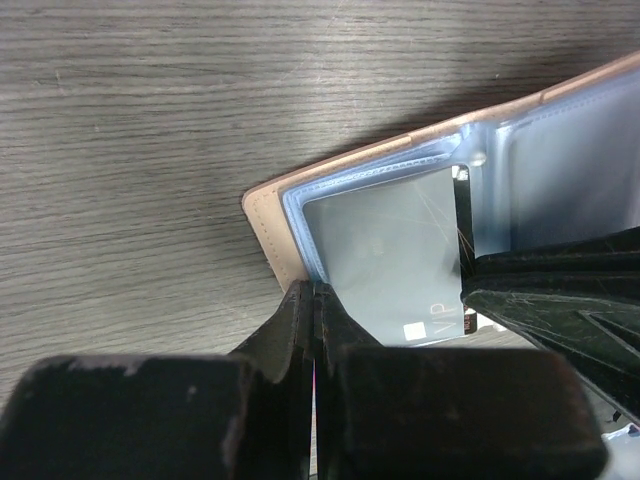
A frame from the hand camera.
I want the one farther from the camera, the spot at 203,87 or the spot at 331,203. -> The spot at 331,203.
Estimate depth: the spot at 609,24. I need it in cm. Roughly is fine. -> Approximately 14 centimetres.
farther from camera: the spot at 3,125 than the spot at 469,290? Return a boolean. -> False
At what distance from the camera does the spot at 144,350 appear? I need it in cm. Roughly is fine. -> Approximately 14 centimetres.
